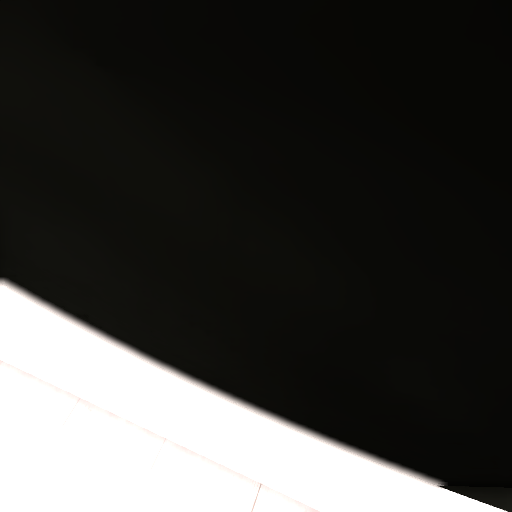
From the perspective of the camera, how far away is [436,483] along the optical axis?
671mm

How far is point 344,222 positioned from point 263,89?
0.258 ft

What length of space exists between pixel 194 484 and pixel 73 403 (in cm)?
88.3

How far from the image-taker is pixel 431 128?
12.9cm

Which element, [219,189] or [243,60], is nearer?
[243,60]

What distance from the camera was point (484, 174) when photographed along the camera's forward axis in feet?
0.443

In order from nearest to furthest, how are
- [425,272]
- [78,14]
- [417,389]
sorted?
[78,14], [425,272], [417,389]

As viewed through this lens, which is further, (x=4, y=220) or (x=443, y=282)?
(x=4, y=220)

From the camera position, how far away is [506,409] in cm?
29.4

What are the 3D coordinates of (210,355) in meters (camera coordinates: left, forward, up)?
(0.068, 0.537, -0.149)

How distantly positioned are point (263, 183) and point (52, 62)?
0.117 meters

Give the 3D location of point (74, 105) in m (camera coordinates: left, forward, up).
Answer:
(0.098, 0.194, 0.081)

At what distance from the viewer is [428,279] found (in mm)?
198

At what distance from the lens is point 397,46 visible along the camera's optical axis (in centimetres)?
11.2

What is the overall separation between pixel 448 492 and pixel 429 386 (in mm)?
350

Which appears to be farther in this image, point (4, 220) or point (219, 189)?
point (4, 220)

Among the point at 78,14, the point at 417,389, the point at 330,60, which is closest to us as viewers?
the point at 330,60

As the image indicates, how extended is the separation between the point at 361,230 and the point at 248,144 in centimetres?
7.2

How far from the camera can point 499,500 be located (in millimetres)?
503

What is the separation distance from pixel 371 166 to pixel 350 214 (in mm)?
33

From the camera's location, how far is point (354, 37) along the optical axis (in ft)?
0.375

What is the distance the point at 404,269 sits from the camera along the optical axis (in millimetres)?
199

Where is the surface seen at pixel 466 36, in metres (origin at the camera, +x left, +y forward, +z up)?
(-0.060, 0.103, 0.063)
